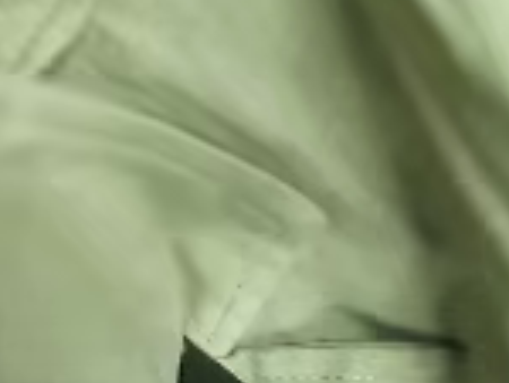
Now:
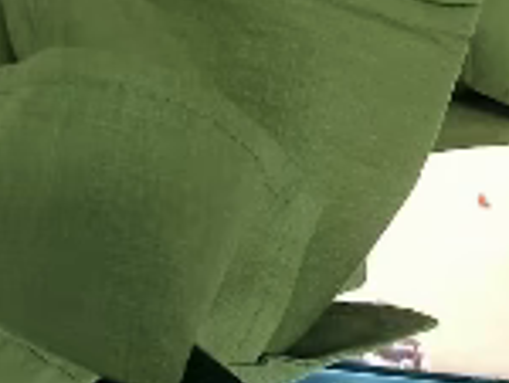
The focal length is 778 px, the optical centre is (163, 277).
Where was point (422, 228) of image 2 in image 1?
out of view
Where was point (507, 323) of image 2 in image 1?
out of view
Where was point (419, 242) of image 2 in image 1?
out of view
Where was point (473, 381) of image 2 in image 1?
out of view
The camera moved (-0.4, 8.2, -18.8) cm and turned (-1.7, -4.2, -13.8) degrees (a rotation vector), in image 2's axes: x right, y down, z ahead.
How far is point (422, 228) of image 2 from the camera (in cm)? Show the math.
In image 1: out of view, so can't triangulate
Depth by eye ≈ 38.7 cm
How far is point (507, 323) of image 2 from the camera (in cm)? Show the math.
In image 1: out of view, so can't triangulate
Depth by eye ≈ 40.3 cm
